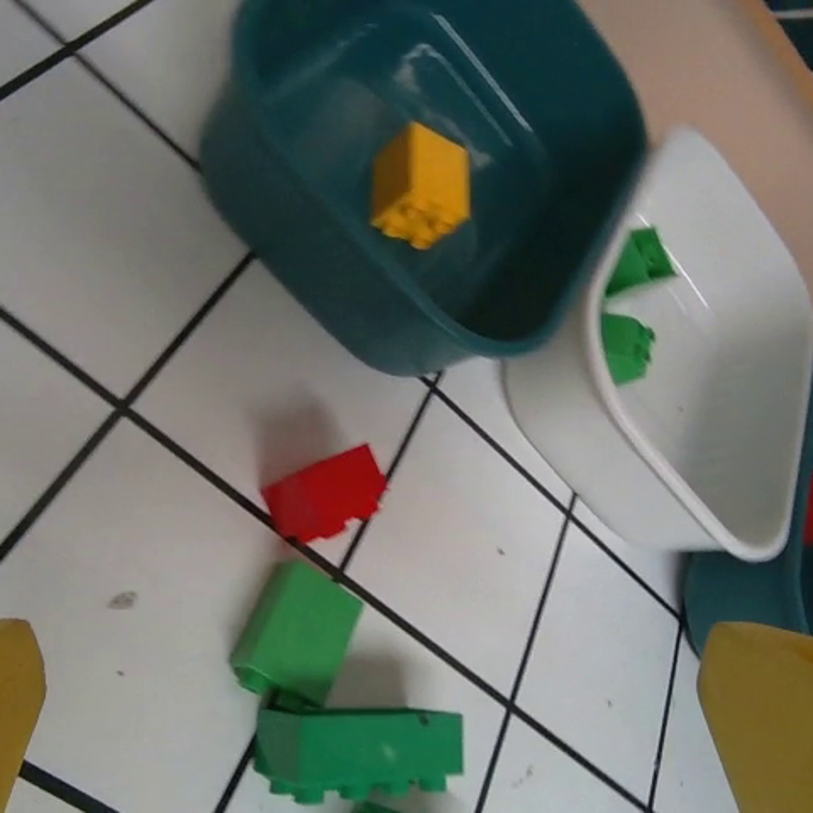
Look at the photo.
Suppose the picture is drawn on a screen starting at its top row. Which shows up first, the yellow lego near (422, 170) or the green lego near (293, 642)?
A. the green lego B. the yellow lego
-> B
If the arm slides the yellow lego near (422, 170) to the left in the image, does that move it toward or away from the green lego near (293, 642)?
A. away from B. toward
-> B
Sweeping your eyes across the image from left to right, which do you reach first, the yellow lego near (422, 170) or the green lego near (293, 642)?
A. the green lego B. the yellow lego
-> A
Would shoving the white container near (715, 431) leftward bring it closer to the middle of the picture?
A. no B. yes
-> B
